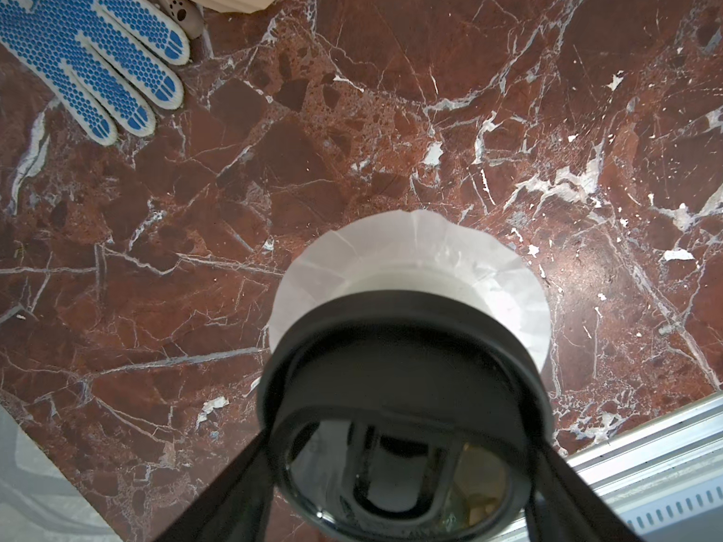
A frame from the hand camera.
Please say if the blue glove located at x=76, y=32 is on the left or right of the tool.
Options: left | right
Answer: left
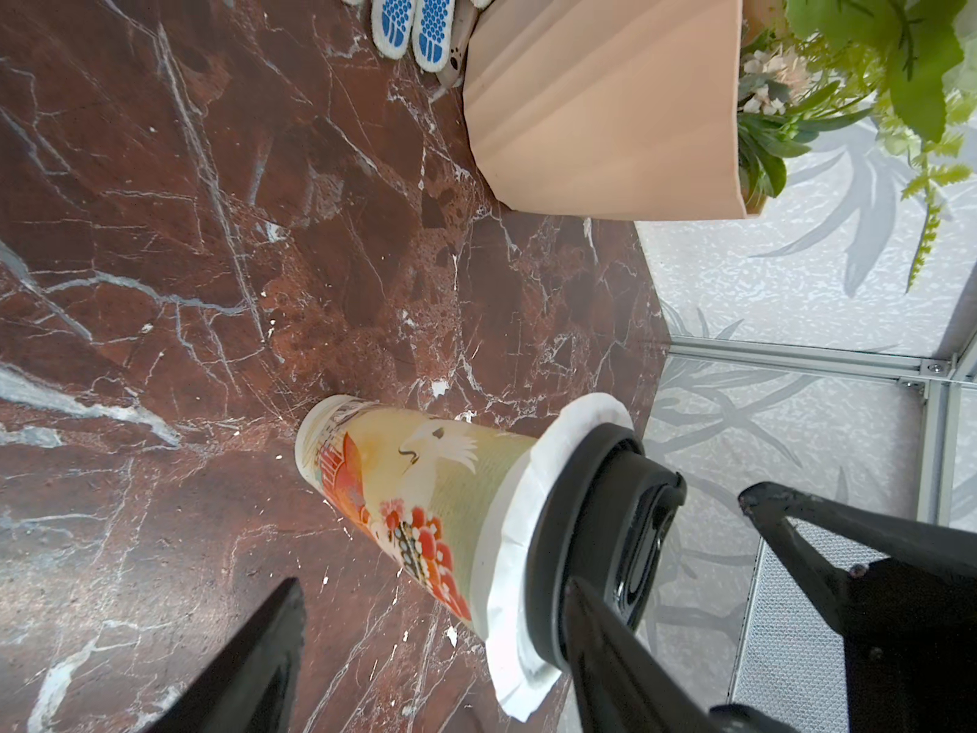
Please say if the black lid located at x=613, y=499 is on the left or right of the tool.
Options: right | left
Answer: right
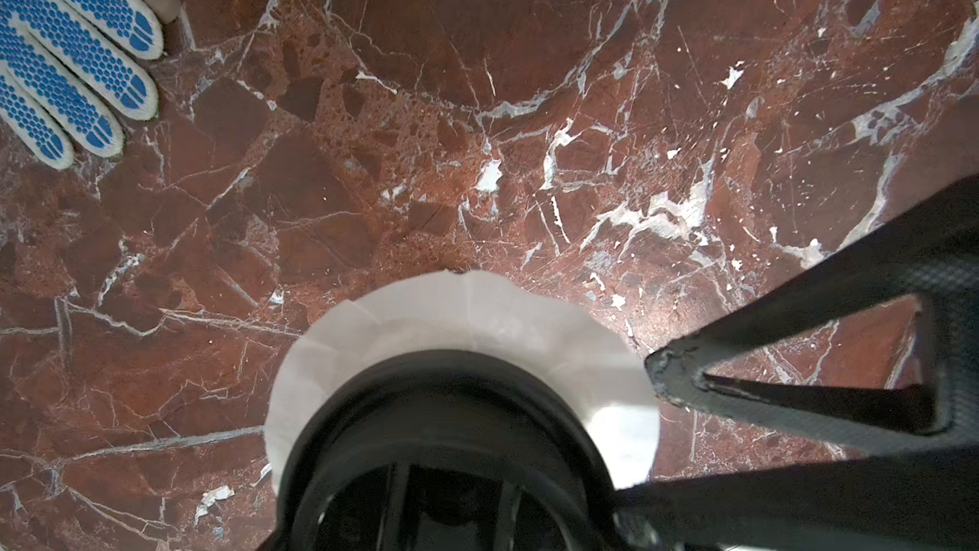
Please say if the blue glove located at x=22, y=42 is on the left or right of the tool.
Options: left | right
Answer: left
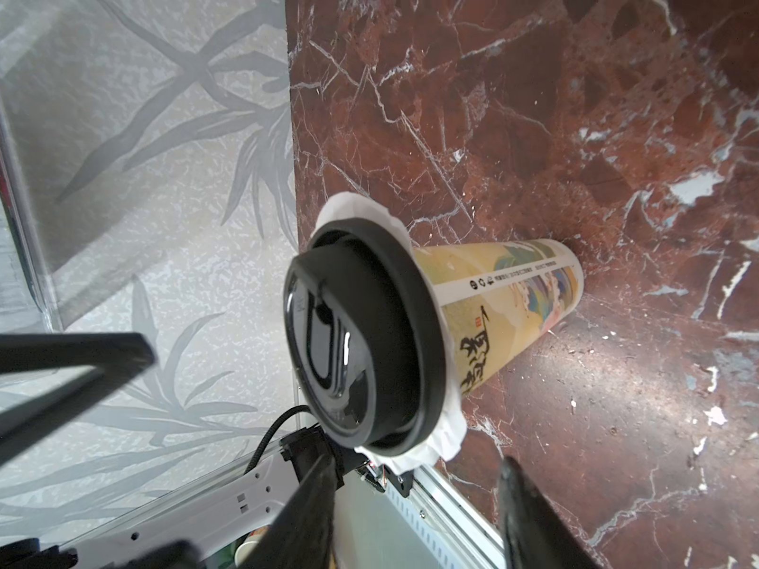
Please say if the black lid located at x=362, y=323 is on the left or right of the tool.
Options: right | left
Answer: left
